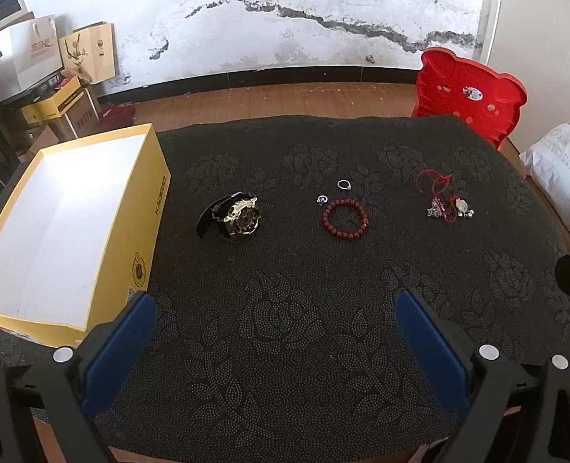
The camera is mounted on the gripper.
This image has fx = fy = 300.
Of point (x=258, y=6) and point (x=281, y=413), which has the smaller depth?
point (x=281, y=413)

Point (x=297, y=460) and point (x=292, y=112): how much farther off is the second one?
117.9 cm

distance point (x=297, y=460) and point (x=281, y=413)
5.6 cm

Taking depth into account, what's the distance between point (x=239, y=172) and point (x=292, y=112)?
106.8 cm

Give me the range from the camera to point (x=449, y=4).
115.7 cm

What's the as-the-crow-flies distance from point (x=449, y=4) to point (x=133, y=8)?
183.6 cm

